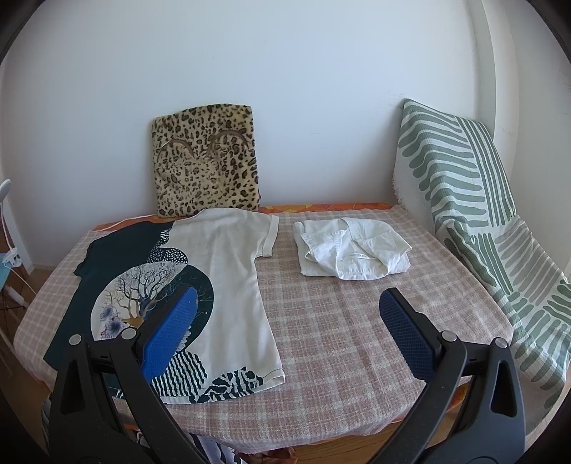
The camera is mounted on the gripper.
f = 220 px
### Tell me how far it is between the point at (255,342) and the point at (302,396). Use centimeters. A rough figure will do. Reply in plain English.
The segment joining the point at (255,342) and the point at (302,396) has a length of 11 centimeters.

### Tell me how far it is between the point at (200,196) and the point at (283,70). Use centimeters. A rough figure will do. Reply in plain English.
The segment joining the point at (200,196) and the point at (283,70) has a length of 50 centimeters.

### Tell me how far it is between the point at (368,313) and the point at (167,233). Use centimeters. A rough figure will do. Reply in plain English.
The segment joining the point at (368,313) and the point at (167,233) has a length of 53 centimeters.

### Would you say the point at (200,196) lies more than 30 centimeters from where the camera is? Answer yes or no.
yes

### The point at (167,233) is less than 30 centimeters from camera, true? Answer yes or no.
no

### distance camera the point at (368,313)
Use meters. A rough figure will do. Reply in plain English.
The distance between the lens and the point at (368,313) is 0.32 meters.

